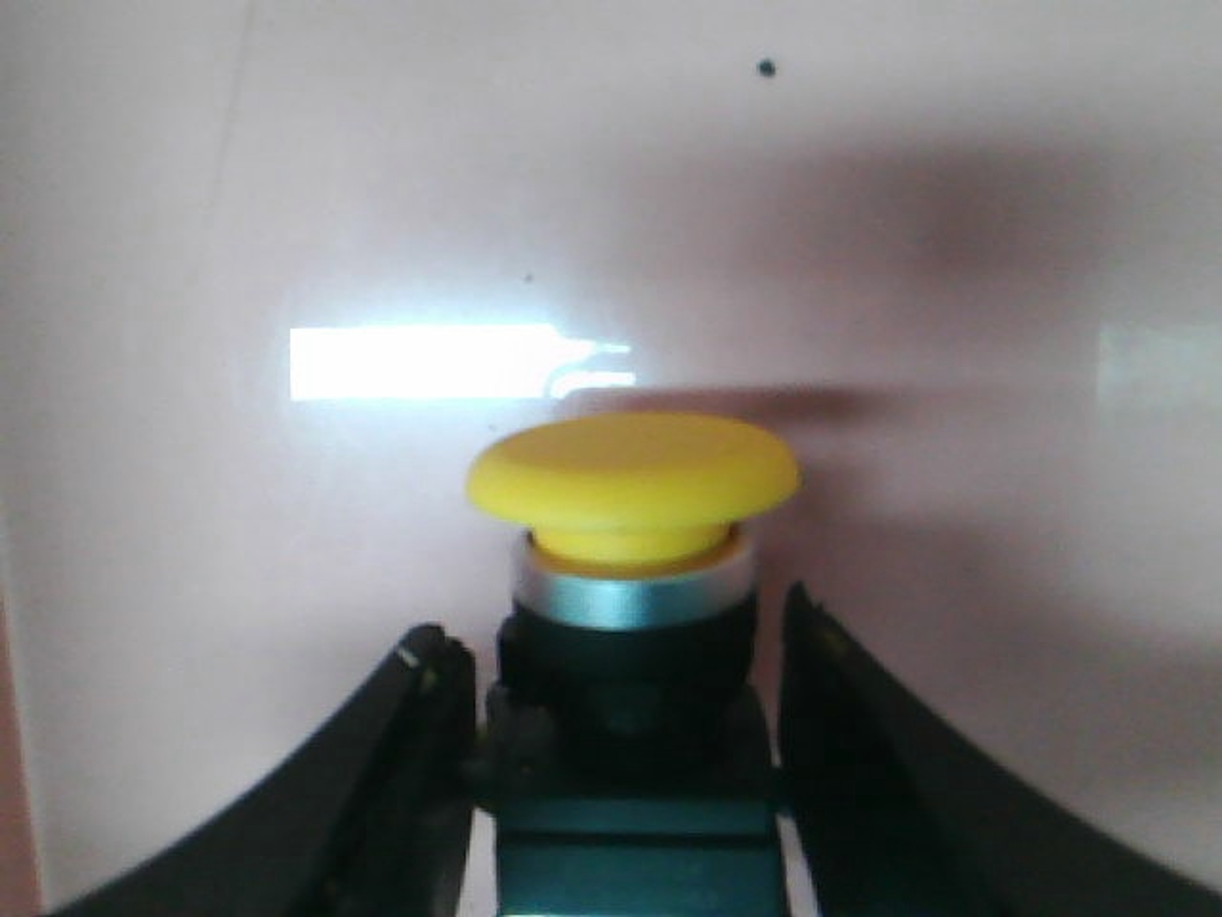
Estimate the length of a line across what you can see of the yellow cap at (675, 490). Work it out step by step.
Actual size ≈ 3.8 cm
Opposite edges: (468, 490), (795, 490)
Size in the image = 795 - 468 = 327 px
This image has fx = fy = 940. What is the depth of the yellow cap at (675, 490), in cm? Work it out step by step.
Depth = focal length × actual size / size in the image = 940 × 3.8 / 327 = 10.9 cm
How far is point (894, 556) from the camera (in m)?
0.151
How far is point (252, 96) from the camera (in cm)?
14.7
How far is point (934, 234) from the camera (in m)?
0.144
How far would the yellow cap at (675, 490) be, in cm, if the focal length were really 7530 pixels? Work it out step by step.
Depth = focal length × actual size / size in the image = 7530 × 3.8 / 327 = 87.5 cm
